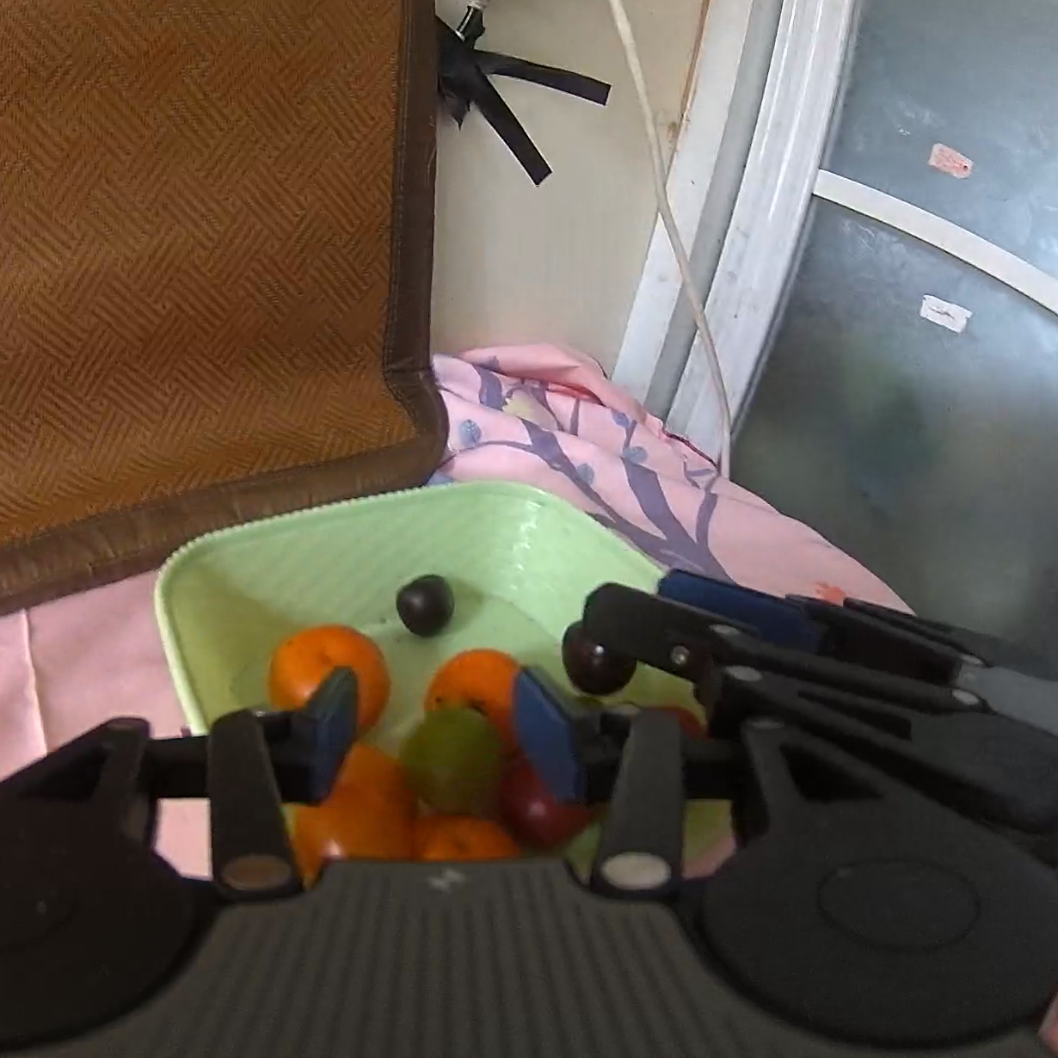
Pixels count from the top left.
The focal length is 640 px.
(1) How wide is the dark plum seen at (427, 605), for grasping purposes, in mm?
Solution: Maybe 24 millimeters.
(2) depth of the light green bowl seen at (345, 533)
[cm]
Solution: About 24.5 centimeters from the camera.
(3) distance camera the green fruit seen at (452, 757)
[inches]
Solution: The depth is 6.5 inches.
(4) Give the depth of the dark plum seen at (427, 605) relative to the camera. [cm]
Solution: The depth is 25.2 centimeters.
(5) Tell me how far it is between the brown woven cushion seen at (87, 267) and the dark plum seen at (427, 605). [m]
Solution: Straight line: 0.229 meters.
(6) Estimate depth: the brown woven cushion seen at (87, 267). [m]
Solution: About 0.256 meters from the camera.
